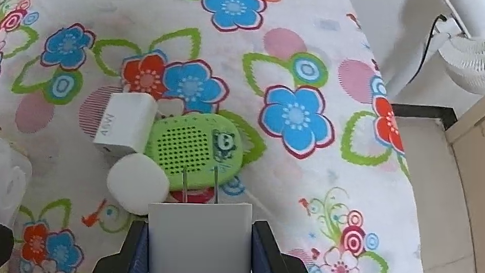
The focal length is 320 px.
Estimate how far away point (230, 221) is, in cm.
11.4
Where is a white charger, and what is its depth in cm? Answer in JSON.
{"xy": [126, 122], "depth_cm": 27.8}
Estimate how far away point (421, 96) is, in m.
1.00
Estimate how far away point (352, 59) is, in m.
0.35
